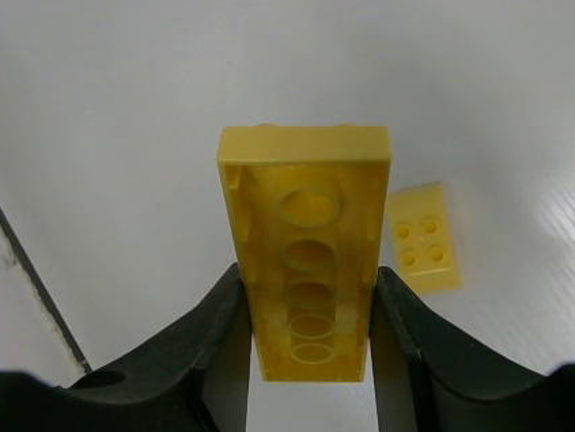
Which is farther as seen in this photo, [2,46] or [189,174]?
[2,46]

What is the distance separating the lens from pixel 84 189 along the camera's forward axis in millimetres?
419

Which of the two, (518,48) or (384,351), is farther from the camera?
(518,48)

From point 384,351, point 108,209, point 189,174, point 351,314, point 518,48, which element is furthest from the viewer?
point 108,209

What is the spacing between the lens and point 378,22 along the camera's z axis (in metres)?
0.322

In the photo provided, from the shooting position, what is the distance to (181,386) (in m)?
0.072

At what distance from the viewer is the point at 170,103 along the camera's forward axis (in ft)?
1.261

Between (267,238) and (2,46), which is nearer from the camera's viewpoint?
(267,238)

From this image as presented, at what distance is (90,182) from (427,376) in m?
0.384

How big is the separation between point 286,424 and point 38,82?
0.323 metres

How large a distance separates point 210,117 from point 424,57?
150 mm

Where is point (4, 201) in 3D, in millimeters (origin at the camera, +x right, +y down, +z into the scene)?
(-232, -12, 452)

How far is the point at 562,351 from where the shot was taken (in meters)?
0.291

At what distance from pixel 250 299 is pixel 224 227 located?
24.3 cm

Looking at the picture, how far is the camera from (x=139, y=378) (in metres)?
0.076

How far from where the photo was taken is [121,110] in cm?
40.2

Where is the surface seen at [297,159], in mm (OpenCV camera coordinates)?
(2, -10, 95)

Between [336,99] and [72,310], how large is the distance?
264 mm

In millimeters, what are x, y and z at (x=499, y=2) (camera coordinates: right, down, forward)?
(121, -123, 294)

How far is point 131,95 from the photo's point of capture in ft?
1.305

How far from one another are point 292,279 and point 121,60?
32.7 cm

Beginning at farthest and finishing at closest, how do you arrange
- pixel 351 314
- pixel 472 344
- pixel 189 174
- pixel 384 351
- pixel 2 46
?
pixel 2 46, pixel 189 174, pixel 351 314, pixel 384 351, pixel 472 344

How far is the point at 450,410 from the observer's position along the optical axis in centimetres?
5.9
